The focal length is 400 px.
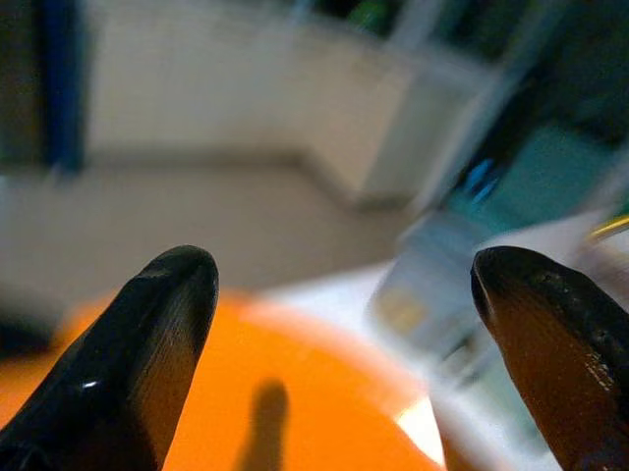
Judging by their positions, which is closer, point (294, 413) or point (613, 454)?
point (613, 454)

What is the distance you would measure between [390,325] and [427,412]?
0.071 meters

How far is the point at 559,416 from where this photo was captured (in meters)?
0.072

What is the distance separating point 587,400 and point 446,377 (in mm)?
252

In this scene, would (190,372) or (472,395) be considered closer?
(190,372)

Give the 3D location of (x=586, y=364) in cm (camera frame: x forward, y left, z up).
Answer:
(6.4, -4.4, -2.2)

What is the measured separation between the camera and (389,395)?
0.753 ft

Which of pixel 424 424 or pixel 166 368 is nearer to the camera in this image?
pixel 166 368

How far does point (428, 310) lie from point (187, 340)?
0.220 m

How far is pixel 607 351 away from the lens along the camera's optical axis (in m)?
0.061

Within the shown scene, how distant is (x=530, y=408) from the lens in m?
0.081

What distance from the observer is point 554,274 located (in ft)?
0.254

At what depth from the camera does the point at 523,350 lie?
0.081 metres

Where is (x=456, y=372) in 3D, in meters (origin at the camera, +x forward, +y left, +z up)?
(0.289, -0.104, -0.103)

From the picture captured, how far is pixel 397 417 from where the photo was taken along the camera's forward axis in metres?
0.220

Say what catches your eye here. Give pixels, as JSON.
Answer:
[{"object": "plate", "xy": [266, 422]}]

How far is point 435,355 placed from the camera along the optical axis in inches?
11.39
